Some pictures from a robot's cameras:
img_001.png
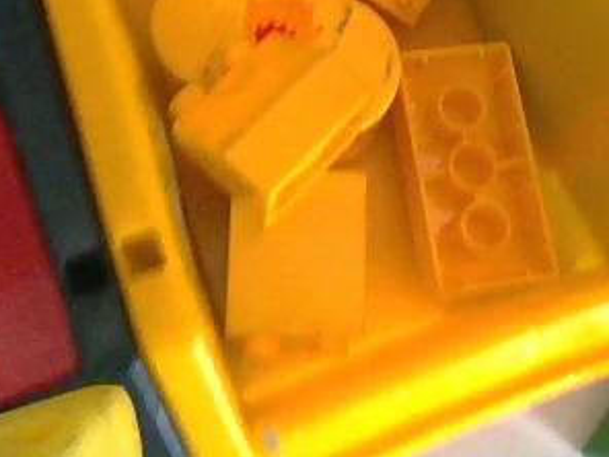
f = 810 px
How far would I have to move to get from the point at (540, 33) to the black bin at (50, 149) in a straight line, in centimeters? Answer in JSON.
{"value_cm": 12.2}
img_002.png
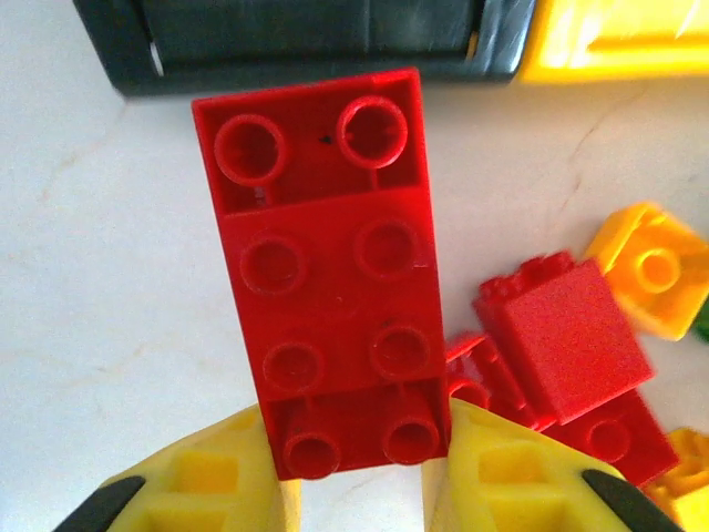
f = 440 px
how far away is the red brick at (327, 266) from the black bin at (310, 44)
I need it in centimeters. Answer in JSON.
{"value_cm": 8.5}
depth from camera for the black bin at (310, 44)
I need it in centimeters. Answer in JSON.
{"value_cm": 12.2}
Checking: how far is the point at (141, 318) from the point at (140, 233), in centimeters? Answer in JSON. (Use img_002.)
{"value_cm": 3.0}
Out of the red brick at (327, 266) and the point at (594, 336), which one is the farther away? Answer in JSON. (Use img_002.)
{"value": "point at (594, 336)"}
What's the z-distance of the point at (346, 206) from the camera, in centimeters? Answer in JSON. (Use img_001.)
{"value_cm": 19.0}
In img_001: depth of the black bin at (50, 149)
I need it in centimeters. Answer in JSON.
{"value_cm": 14.5}
